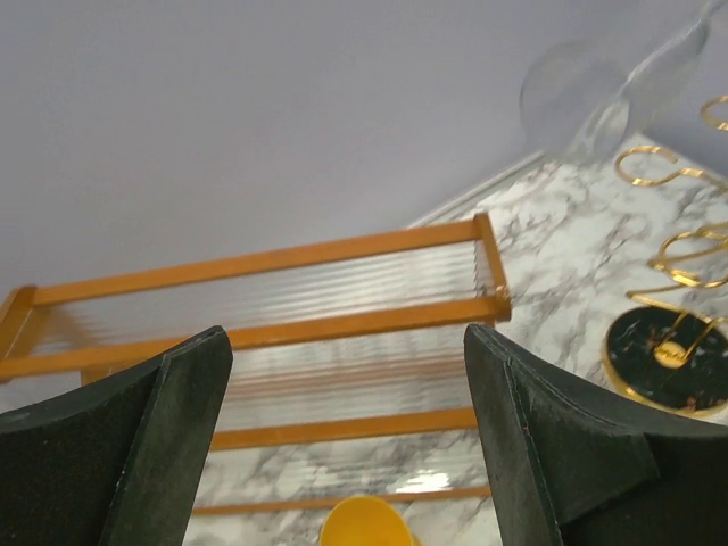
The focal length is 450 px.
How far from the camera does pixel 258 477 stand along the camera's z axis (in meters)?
0.60

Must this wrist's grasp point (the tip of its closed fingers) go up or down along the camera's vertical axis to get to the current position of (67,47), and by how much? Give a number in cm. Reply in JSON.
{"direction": "up", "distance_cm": 24.1}

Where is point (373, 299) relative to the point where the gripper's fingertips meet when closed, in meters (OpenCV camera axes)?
(0.012, 0.000, 0.252)

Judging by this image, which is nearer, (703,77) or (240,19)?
(240,19)

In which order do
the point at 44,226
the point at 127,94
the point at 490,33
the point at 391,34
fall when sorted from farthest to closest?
the point at 490,33, the point at 391,34, the point at 44,226, the point at 127,94

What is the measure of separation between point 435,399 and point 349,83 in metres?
0.45

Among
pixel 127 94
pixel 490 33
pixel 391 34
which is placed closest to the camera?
pixel 127 94

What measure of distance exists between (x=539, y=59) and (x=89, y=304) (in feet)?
2.43

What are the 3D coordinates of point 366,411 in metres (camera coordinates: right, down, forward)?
(-0.002, 0.187, 0.630)

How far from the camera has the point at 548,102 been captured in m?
0.80

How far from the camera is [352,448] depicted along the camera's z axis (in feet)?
1.98

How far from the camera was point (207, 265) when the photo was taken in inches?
17.60

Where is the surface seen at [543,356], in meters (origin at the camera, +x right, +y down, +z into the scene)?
(0.246, 0.109, 0.624)

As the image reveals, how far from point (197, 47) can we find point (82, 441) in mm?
510

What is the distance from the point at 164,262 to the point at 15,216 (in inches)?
7.03

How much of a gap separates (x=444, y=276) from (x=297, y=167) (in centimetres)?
33.4

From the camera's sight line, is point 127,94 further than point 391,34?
No

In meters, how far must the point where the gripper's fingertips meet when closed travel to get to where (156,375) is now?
0.07

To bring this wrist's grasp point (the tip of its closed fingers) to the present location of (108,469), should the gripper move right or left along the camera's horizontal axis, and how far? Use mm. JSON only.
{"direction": "left", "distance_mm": 39}

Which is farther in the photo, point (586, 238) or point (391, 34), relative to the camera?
point (586, 238)

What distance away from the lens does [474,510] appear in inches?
20.80

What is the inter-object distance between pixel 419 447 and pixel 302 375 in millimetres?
209

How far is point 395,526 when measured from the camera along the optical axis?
421 mm

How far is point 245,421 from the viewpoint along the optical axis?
0.66 m

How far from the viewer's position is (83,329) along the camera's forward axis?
0.47 metres

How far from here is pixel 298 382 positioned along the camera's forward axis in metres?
0.68

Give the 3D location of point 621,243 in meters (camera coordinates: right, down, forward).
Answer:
(0.405, -0.056, 0.707)
